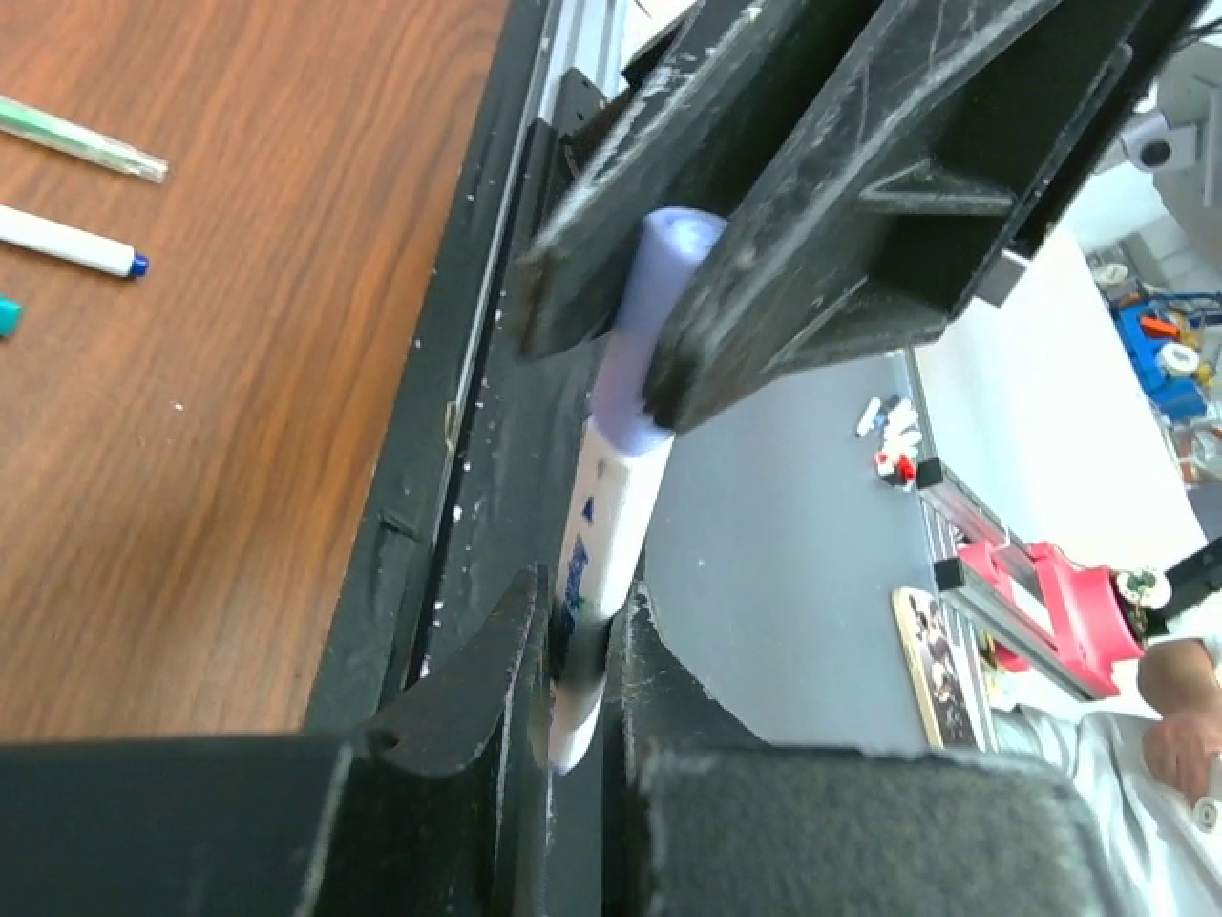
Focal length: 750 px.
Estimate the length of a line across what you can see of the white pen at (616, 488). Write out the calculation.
True size ~ 1.3 cm
Opposite edges: (575, 479), (655, 498)
Size in pixels = sqrt((655 - 575)**2 + (498 - 479)**2) = 82 px
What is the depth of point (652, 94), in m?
0.082
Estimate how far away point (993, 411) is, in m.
2.408
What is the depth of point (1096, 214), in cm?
247.4
